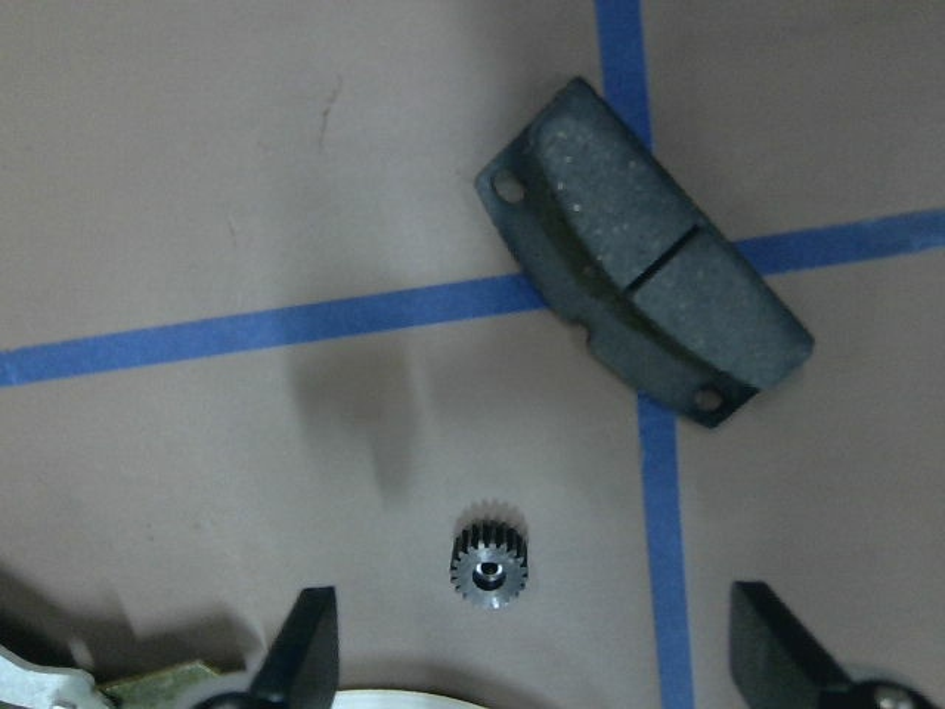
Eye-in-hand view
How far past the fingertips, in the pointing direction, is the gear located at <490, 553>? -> Looks like 2.7 centimeters.
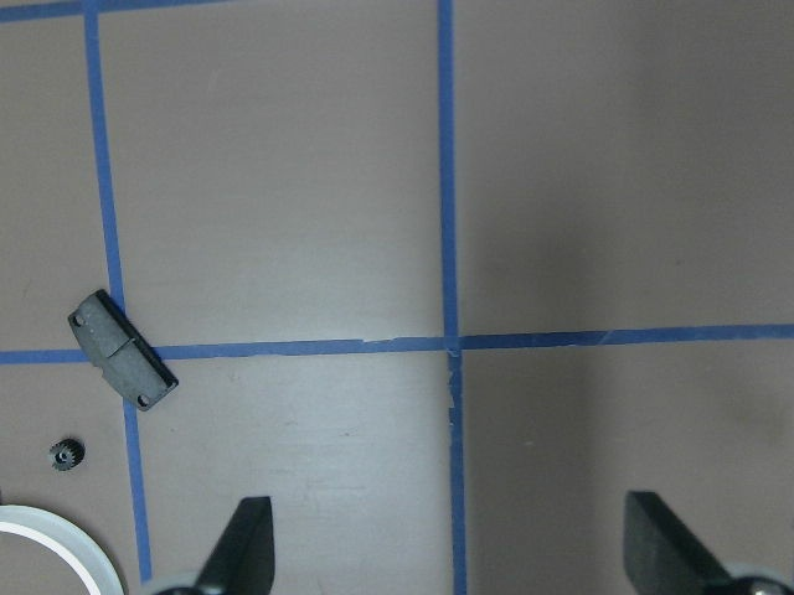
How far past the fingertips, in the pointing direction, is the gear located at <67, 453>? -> Looks like 25.4 centimeters.
